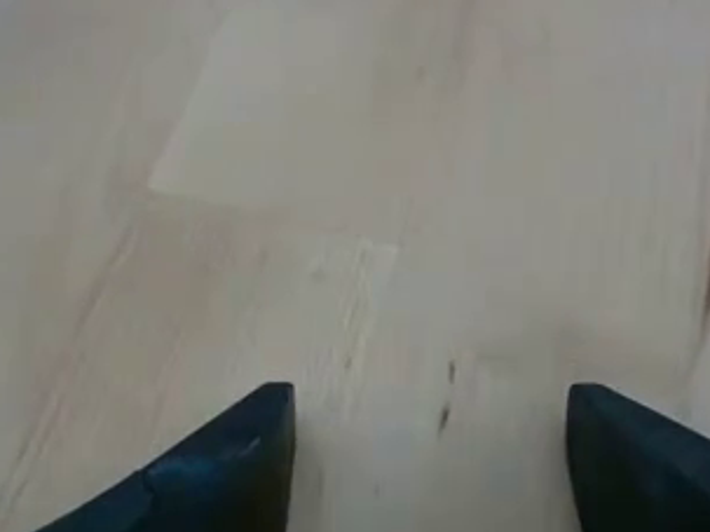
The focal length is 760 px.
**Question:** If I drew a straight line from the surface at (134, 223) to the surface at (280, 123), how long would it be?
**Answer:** roughly 0.032m

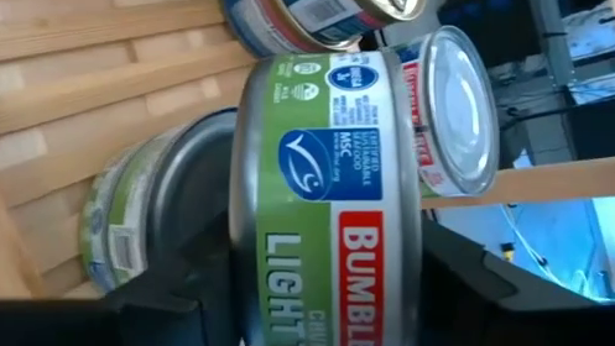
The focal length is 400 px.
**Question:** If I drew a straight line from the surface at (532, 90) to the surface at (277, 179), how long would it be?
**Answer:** roughly 2.962m

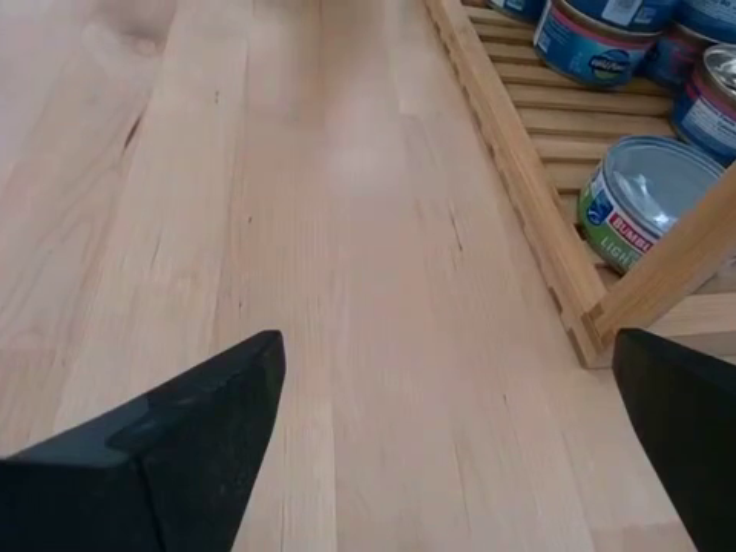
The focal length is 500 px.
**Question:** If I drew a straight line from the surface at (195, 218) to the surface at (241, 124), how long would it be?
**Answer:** roughly 0.072m

